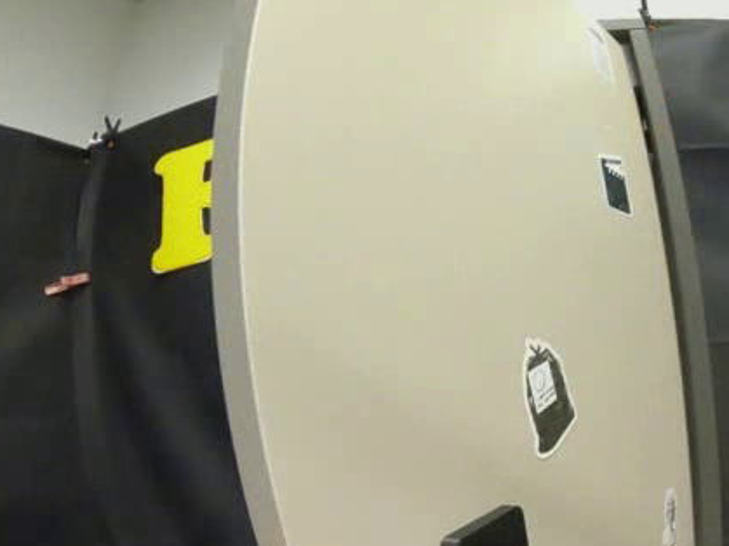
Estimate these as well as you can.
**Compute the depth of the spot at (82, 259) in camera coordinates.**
In this image, the depth of the spot at (82, 259) is roughly 122.6cm.

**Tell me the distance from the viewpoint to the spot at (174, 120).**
From the viewpoint of this photo, the spot at (174, 120) is 120.2cm away.

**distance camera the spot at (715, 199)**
Judging by eye, the spot at (715, 199) is 85.9cm from the camera.

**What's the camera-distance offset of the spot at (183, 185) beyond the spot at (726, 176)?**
In this image, the spot at (183, 185) is behind the spot at (726, 176) by roughly 28.4cm.

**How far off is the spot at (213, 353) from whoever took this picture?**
Relative to the camera, the spot at (213, 353) sits at a depth of 102.9cm.

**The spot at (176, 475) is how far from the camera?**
The range from the camera to the spot at (176, 475) is 103.1cm.

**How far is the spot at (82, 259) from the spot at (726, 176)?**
Straight-line distance, the spot at (82, 259) to the spot at (726, 176): 134.3cm.

